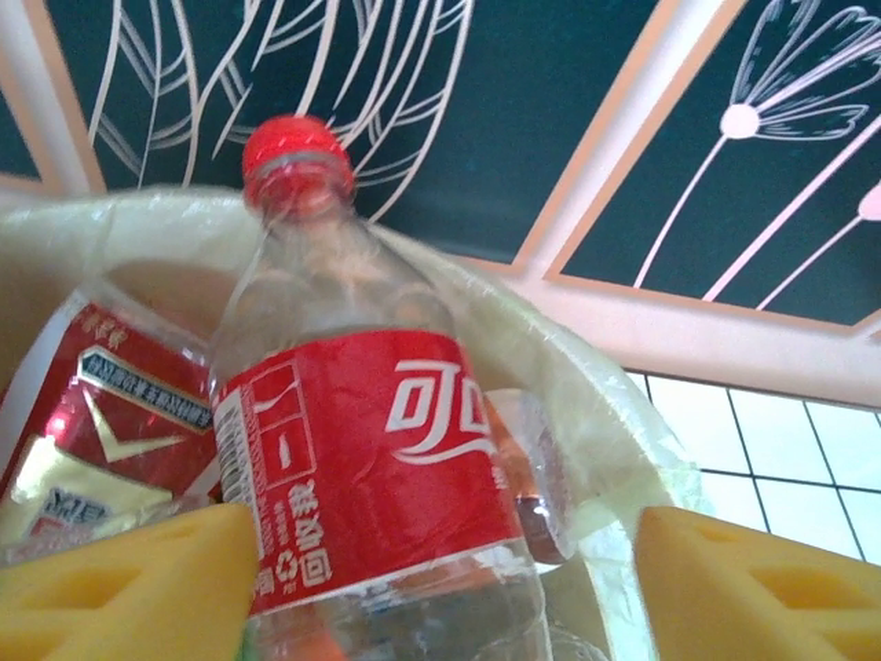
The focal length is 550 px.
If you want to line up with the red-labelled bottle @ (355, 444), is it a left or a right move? left
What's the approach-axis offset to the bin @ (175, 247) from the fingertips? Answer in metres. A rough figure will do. 0.10 metres
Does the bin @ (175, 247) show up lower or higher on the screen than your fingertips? higher
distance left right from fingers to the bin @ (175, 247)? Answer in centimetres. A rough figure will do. left 9 centimetres
